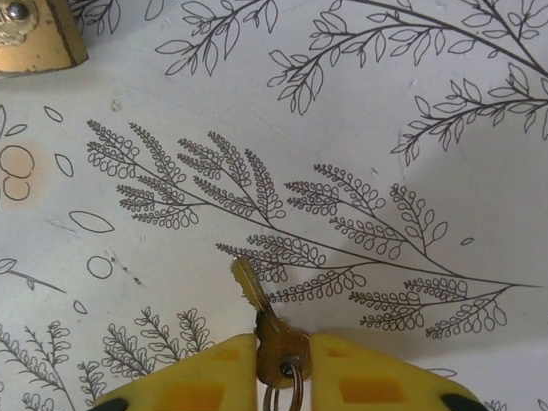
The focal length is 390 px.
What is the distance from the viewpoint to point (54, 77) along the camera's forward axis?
0.09 meters

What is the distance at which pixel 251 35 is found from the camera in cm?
8.8

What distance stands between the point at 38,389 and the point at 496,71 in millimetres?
135

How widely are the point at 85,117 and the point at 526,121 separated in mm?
102

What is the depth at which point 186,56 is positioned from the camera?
0.09 meters

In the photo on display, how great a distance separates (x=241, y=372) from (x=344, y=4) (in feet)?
0.26

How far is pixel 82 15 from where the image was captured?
0.295ft

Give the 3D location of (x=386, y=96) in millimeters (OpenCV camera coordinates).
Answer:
(25, -25, 88)

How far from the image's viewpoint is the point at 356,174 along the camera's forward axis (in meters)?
0.09

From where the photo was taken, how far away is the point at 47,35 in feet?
0.26

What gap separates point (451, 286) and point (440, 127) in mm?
37

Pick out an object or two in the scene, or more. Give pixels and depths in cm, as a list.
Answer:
- brass key [253, 291]: 9.4 cm

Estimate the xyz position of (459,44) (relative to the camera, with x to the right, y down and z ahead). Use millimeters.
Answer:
(41, -36, 86)

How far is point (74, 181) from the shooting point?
94 millimetres

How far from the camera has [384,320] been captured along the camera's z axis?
0.305 ft
